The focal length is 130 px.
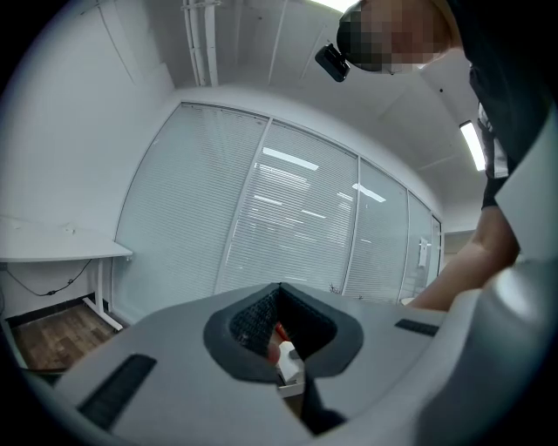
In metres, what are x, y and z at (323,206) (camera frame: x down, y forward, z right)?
(-0.139, 1.175, 0.417)

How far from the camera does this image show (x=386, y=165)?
1509mm

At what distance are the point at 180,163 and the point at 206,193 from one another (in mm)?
396

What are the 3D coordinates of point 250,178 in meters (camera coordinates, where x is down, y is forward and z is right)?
(-0.365, 1.052, -0.233)

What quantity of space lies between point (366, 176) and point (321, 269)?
3.994 feet

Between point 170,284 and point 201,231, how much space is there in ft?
1.722

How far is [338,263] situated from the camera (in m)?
1.149

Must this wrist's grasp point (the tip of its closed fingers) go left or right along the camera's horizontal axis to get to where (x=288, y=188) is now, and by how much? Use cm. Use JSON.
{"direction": "right", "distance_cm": 7.3}

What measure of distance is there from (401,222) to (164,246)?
272.4 centimetres

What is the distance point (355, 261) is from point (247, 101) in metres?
2.068

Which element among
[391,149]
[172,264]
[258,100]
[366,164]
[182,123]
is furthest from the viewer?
[391,149]

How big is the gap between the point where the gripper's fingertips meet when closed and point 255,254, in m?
0.930

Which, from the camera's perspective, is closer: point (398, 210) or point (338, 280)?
point (338, 280)

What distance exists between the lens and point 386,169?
1492mm

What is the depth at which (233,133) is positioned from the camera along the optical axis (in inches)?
42.13

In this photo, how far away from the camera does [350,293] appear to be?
3.766 feet

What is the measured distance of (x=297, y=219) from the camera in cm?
110.4

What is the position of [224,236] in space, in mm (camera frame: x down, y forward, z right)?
(114, 970, -418)

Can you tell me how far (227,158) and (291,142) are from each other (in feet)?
2.072

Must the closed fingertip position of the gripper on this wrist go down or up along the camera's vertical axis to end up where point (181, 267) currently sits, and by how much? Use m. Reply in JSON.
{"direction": "down", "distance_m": 0.309}

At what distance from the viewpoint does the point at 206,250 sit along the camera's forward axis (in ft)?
3.045

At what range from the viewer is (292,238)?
1075 mm

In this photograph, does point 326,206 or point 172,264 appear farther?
point 326,206

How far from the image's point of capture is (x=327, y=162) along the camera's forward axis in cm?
124.9

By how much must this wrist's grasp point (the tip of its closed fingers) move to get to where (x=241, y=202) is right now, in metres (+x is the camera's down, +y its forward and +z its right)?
(-0.207, 0.905, -0.299)

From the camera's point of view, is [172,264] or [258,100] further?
[258,100]

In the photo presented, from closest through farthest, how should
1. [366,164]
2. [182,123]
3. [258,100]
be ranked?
1. [182,123]
2. [258,100]
3. [366,164]
